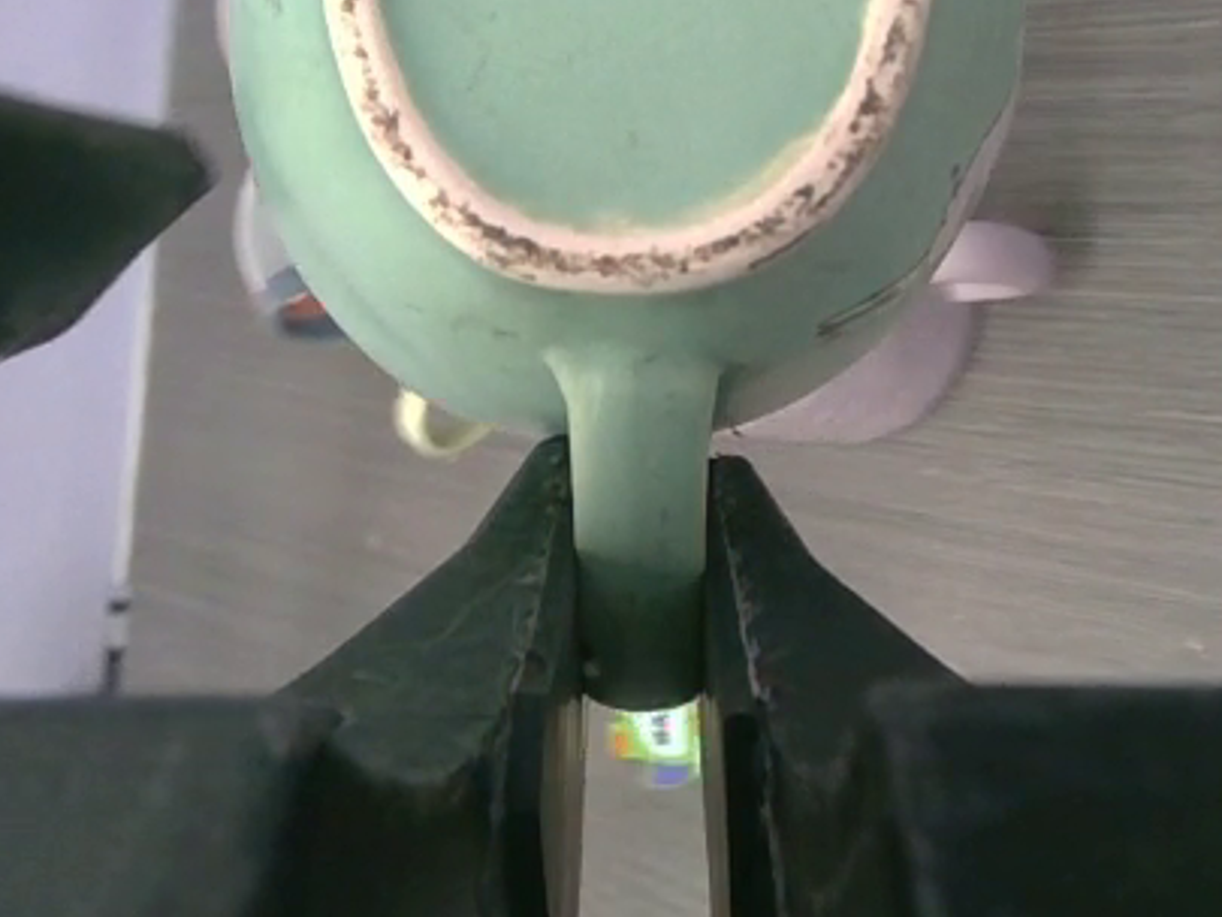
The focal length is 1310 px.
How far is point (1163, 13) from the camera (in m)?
0.400
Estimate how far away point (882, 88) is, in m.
0.100
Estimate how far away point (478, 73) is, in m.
0.099
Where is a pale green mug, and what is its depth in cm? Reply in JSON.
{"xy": [620, 13], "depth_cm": 9.9}
